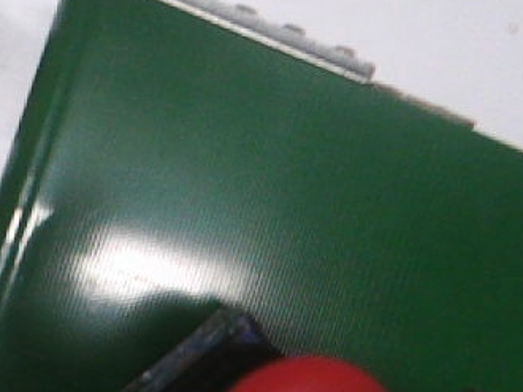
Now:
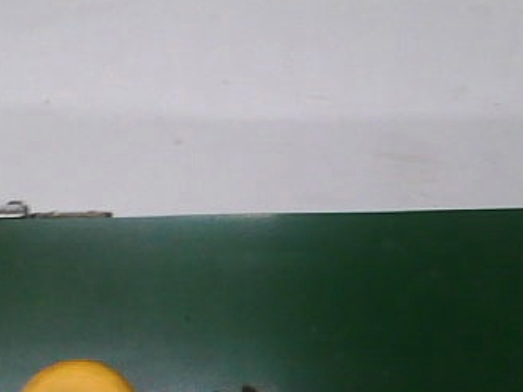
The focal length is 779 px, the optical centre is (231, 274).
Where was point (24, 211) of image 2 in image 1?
[367, 75]
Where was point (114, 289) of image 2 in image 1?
[443, 242]
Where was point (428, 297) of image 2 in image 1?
out of view
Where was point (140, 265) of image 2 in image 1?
[489, 220]
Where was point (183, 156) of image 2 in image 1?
[512, 52]
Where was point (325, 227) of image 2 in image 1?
out of view
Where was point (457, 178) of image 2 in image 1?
out of view
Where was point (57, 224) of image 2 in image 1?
[402, 112]
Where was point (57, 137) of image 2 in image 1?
out of view
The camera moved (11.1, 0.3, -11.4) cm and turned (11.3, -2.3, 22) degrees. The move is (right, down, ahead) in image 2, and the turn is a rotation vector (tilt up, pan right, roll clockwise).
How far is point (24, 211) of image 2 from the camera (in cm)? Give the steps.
Match in image 1: (367, 75)
Lens distortion: small
Corrected for the turn = (367, 75) rotated by (-11.3, 2.3, -22) degrees = (340, 188)
Shift in x = 340 - 24 = 316 px
Pixels from centre = 340 - 231 = 109 px
Depth = (focal length × move right - pixels from centre × move ahead) / shift = (779 × 11.1 - 109 × (-11.4)) / 316 = (8646.9 - (-1242.6)) / 316 = 9889.5 / 316 = 31.3 cm
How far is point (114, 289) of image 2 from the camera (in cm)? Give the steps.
Match in image 1: (443, 242)
Lens distortion: small
Corrected for the turn = (443, 242) rotated by (-11.3, 2.3, -22) degrees = (478, 309)
Shift in x = 478 - 114 = 364 px
Pixels from centre = 478 - 231 = 247 px
Depth = (focal length × move right - pixels from centre × move ahead) / shift = (779 × 11.1 - 247 × (-11.4)) / 364 = (8646.9 - (-2815.8)) / 364 = 11462.7 / 364 = 31.5 cm
